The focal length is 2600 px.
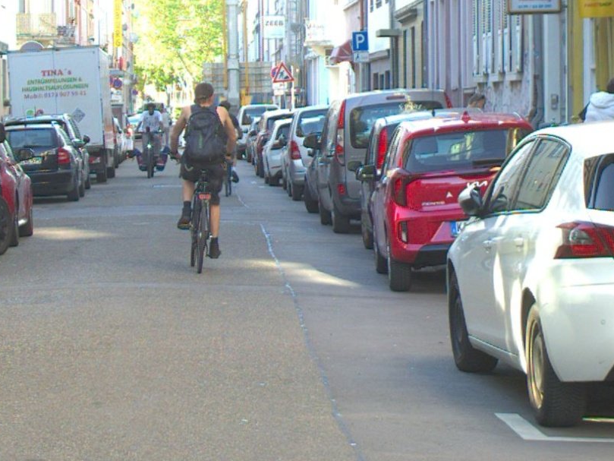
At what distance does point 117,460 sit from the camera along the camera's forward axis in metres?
11.2

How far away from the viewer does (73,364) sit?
15.1m

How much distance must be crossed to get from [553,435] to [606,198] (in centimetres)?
115

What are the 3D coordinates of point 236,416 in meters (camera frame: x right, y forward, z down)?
(-0.35, 12.75, 0.90)

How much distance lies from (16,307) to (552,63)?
23.8 metres

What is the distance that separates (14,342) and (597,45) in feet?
69.6

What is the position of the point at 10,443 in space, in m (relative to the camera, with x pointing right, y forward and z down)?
(-1.34, 11.75, 0.95)

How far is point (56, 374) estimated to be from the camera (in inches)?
577

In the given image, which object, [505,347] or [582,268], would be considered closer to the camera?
[582,268]

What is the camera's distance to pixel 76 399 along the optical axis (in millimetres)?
13415

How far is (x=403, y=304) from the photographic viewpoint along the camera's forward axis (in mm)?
20350

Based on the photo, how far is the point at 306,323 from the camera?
18.3m

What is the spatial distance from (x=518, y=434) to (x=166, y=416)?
1717mm

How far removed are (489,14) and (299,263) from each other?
2783cm

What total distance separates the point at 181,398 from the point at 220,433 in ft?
4.32

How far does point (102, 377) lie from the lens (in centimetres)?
1450

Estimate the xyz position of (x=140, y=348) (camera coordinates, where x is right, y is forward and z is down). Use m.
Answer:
(-1.03, 16.09, 0.72)

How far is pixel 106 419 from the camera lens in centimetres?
1260

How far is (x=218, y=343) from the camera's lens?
16.6 meters
